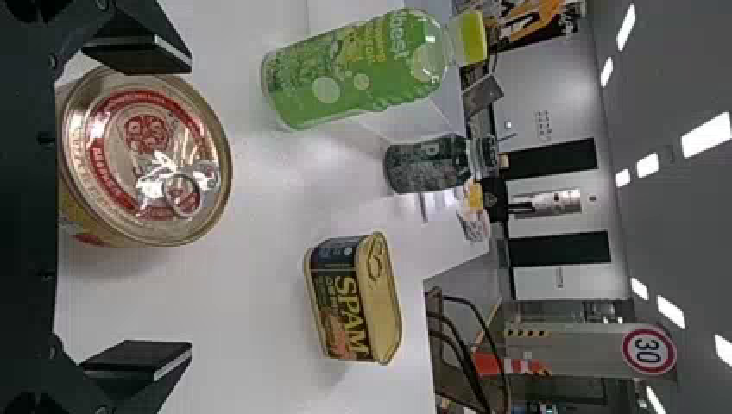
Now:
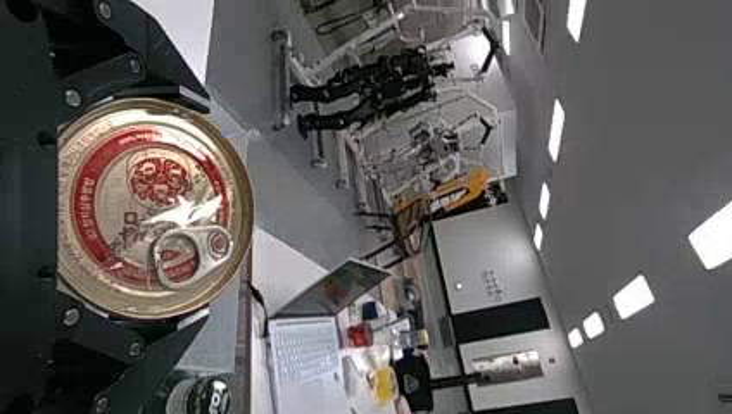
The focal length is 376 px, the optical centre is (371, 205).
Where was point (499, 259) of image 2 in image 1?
[557, 98]
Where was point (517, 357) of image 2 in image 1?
[558, 195]
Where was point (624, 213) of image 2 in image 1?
[729, 40]
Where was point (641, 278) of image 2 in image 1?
[724, 116]
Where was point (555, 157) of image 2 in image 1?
out of view
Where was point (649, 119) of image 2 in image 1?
out of view
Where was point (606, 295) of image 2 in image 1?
[674, 135]
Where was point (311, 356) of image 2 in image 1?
hidden
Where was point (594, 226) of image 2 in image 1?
[682, 59]
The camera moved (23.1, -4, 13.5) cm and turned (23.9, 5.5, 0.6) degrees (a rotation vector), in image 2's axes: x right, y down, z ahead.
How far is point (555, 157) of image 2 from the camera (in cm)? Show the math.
Match in image 1: out of view, so can't triangulate
Estimated depth ≈ 482.9 cm
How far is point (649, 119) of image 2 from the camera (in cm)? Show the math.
Match in image 1: out of view, so can't triangulate
Estimated depth ≈ 288.1 cm
